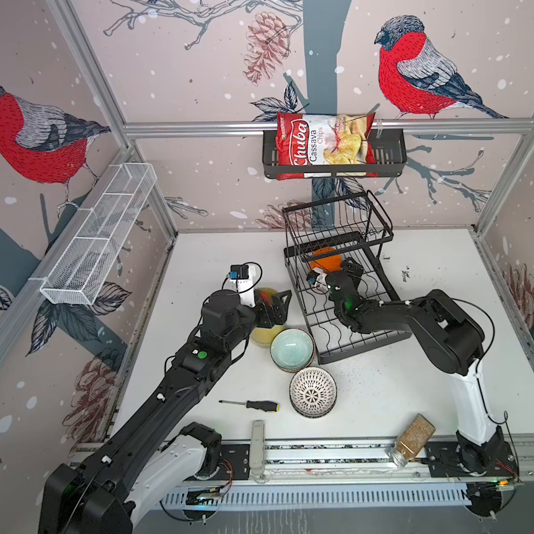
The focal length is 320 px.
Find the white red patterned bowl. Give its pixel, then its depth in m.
(310, 388), 0.817 m
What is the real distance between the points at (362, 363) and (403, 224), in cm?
60.6
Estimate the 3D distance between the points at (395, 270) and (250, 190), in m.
0.58
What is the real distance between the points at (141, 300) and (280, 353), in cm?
54.6
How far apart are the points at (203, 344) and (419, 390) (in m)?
0.58
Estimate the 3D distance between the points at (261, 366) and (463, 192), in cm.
90.6
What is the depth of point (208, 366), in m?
0.55
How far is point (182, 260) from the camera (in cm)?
114.8
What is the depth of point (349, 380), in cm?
87.2
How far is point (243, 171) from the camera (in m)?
1.09
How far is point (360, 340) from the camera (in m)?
0.92
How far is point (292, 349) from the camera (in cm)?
88.5
